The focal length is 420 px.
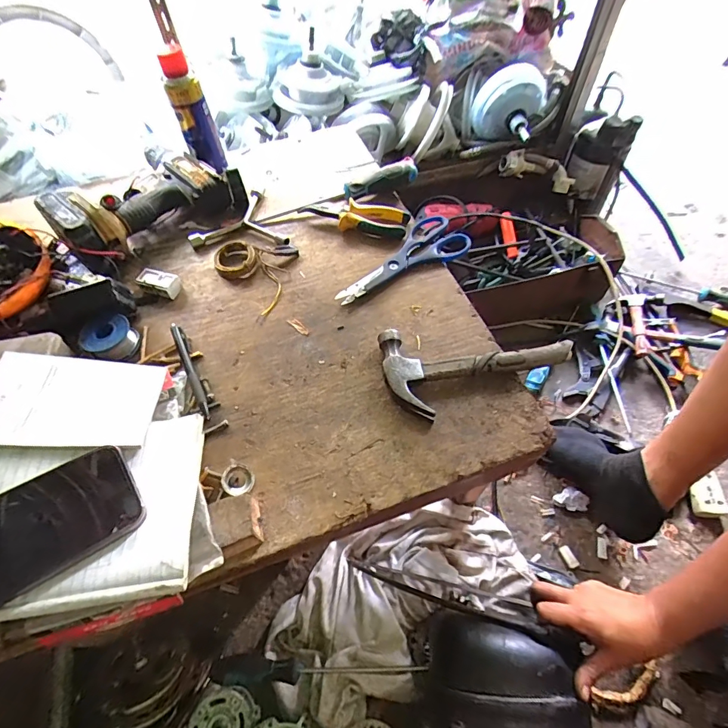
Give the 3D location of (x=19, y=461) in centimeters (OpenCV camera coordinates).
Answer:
(-29.3, 8.3, 35.6)

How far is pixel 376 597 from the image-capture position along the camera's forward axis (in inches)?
23.49

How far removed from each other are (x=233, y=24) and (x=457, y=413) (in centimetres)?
87.5

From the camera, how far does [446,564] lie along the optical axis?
0.628 meters

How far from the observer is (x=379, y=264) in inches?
21.53

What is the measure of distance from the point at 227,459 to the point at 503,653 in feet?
1.190

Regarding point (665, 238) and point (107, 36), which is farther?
point (665, 238)

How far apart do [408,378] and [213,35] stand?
0.840 metres

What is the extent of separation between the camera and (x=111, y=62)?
872 millimetres

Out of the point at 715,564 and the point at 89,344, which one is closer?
the point at 715,564

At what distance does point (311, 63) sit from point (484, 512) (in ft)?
2.841

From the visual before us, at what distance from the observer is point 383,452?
16.37 inches

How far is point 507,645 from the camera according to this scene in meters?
0.457

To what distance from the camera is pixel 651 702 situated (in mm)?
548

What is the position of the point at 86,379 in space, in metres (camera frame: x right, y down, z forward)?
(-0.275, 0.016, 0.414)

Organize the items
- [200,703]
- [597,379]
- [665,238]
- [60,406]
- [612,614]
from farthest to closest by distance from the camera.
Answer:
1. [665,238]
2. [597,379]
3. [200,703]
4. [612,614]
5. [60,406]

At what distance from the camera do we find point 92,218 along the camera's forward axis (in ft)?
1.684

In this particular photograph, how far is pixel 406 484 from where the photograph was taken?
39.6cm

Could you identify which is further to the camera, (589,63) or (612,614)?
(589,63)

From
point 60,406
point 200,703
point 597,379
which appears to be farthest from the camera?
point 597,379

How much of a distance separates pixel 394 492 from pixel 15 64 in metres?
1.092

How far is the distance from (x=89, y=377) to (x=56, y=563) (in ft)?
1.088

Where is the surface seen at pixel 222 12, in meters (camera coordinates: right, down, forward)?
(-0.272, -0.676, 0.805)
